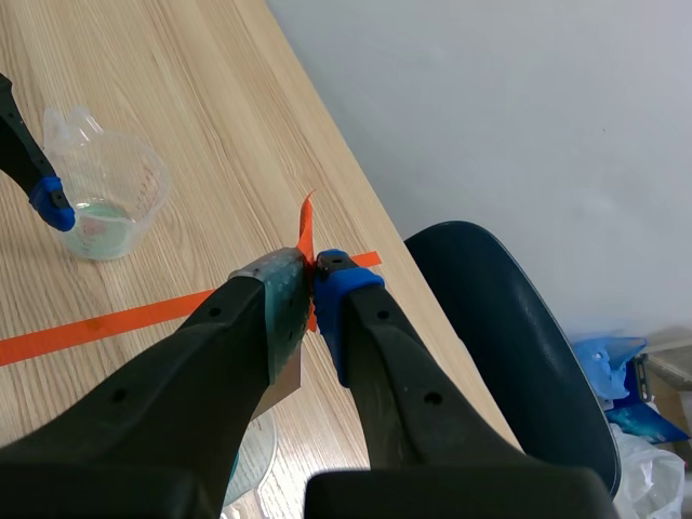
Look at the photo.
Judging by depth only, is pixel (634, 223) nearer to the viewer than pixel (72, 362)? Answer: no
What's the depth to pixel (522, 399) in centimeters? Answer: 57.1
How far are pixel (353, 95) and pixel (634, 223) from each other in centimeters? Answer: 90.7
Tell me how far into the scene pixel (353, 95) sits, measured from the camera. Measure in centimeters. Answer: 99.3
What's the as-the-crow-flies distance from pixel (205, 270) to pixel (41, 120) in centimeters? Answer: 22.5
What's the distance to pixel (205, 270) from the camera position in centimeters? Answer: 43.6
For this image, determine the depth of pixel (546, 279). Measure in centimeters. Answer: 148.0
